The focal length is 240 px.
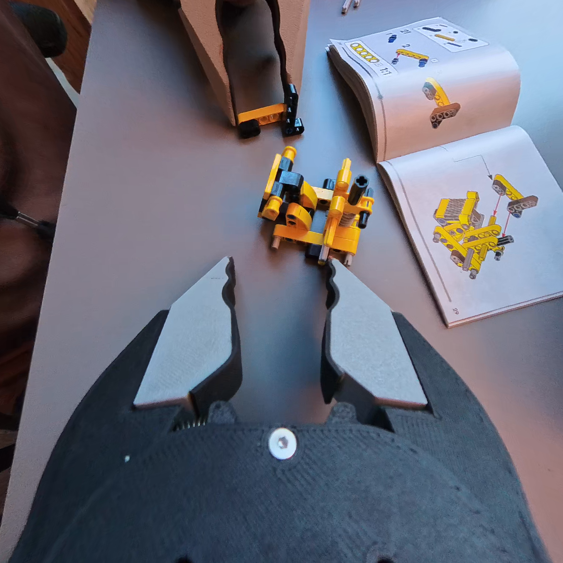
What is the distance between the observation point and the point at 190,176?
0.581 ft

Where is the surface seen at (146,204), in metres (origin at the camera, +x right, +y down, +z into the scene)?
(-0.099, -0.057, 0.173)

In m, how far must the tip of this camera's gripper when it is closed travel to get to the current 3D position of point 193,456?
0.117

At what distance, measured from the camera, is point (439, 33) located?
18.0cm

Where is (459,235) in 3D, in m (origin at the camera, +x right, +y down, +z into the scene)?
(0.115, -0.030, 0.152)

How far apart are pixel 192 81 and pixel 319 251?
0.186 meters

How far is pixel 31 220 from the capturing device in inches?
8.33

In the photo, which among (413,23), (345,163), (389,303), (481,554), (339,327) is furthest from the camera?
(413,23)

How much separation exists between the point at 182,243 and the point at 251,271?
0.053m

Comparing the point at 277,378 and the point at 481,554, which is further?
the point at 277,378

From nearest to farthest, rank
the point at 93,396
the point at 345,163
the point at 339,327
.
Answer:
the point at 93,396, the point at 339,327, the point at 345,163

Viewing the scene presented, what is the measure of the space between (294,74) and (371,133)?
6.7 centimetres

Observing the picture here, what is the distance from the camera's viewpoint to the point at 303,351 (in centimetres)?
14.3

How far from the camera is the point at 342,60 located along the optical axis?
0.574 ft

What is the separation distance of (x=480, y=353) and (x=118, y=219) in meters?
0.253

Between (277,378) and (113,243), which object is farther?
(113,243)

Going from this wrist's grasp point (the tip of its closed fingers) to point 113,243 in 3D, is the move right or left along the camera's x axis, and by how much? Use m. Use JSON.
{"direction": "left", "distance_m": 0.119}

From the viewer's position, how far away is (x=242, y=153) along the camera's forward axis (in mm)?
179

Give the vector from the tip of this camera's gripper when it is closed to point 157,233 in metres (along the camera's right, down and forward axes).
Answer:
(-0.087, -0.020, 0.014)

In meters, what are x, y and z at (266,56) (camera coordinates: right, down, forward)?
(-0.013, -0.192, 0.201)

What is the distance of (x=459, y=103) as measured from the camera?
15.8 cm

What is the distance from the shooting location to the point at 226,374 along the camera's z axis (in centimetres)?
6.9

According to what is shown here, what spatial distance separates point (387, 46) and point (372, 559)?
26.9 centimetres

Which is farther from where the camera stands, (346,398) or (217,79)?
(217,79)

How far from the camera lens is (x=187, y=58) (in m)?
0.205

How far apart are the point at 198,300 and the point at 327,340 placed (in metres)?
0.054

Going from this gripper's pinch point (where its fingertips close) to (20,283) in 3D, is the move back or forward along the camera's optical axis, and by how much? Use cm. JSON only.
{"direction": "forward", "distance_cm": 5.3}
